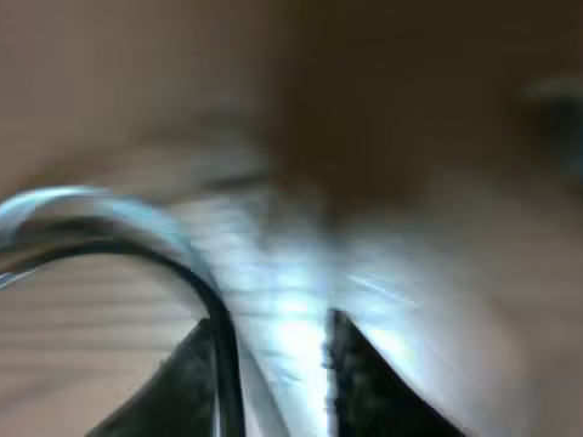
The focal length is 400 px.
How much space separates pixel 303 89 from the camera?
0.358 ft

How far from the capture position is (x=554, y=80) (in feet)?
0.329

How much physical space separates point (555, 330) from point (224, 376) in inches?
4.15

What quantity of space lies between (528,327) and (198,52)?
0.408 ft

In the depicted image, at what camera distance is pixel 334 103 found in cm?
10.9

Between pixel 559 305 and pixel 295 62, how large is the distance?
10.1 centimetres

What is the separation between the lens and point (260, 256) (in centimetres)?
12.6

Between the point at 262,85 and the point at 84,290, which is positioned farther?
the point at 84,290

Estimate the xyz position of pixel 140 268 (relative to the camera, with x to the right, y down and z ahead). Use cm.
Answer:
(-5.3, 1.8, 13.4)

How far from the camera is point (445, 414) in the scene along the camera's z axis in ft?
0.433

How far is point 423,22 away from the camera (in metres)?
0.101

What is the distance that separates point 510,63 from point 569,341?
0.080 meters

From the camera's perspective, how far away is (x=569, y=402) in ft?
0.407

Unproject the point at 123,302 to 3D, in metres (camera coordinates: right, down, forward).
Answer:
(-0.061, 0.031, 0.139)

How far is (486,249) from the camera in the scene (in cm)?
11.5

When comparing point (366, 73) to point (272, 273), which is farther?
point (272, 273)

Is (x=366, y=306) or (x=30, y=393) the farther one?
(x=30, y=393)

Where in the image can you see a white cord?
[164, 226]
